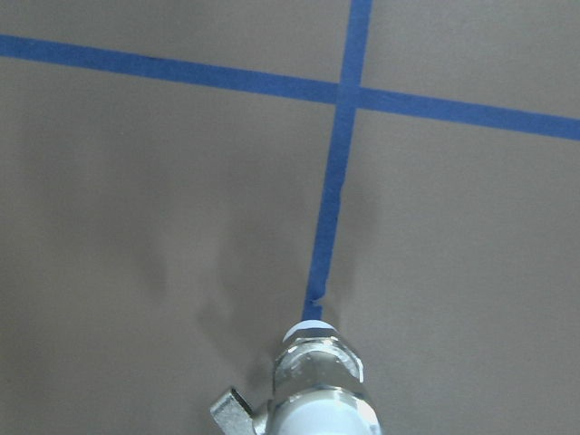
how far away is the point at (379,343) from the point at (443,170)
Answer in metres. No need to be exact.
0.09m

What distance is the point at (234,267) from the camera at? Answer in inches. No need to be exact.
9in

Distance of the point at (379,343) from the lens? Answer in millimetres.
221mm

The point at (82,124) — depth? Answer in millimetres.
207mm

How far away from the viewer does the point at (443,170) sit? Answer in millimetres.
210mm

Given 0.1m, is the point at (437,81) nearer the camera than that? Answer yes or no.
no

